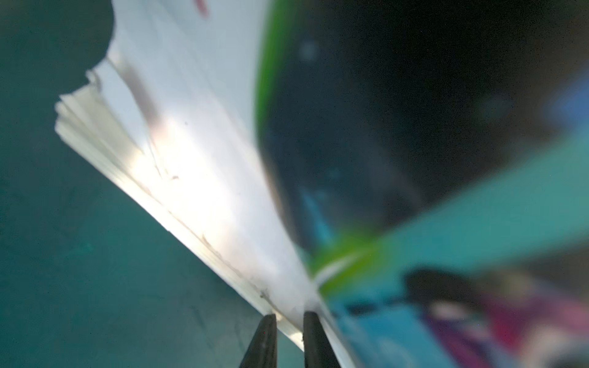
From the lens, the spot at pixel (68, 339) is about 3.5 in away.
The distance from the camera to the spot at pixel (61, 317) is 3.4 in.
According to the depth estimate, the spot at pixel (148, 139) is 2.7 in from the camera.
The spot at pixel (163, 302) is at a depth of 3.6 in.
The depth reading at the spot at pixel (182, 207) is 3.1 in.
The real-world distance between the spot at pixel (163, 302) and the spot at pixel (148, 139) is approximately 2.6 in.
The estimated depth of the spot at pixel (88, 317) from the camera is 3.4 in.
